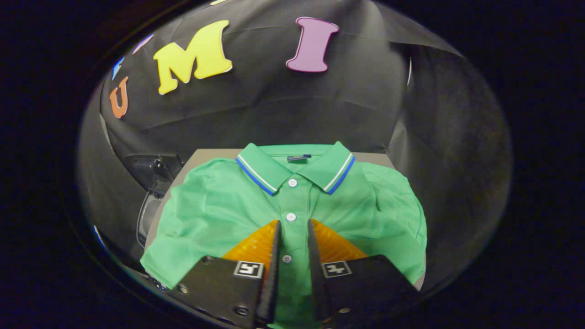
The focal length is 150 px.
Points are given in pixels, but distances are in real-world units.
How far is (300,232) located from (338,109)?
0.555 metres

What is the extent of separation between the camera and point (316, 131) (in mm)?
650

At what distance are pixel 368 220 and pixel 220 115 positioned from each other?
0.636 meters

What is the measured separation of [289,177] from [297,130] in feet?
1.709

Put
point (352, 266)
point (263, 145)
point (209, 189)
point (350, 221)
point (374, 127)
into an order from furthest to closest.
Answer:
point (263, 145)
point (374, 127)
point (209, 189)
point (350, 221)
point (352, 266)

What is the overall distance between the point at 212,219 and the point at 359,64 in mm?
610

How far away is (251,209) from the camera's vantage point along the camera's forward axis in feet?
0.457

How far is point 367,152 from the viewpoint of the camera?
1.991ft

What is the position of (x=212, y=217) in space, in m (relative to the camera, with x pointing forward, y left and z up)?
(0.123, 0.085, -0.059)

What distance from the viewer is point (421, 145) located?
35.6 centimetres

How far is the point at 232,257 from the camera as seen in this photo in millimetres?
69

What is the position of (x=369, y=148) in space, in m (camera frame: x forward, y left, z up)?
(0.592, -0.320, 0.090)

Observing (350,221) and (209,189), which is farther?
(209,189)

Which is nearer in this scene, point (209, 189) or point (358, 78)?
point (209, 189)

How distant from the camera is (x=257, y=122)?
590 mm

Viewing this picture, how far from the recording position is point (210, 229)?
0.361 ft

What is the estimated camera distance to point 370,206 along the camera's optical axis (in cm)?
13.6

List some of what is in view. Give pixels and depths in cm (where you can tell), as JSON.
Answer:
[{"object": "green polo shirt", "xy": [219, 214], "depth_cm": 12.7}, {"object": "square black-and-white markers", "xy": [248, 269], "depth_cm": 5.4}, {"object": "small dark tag", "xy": [296, 158]}]
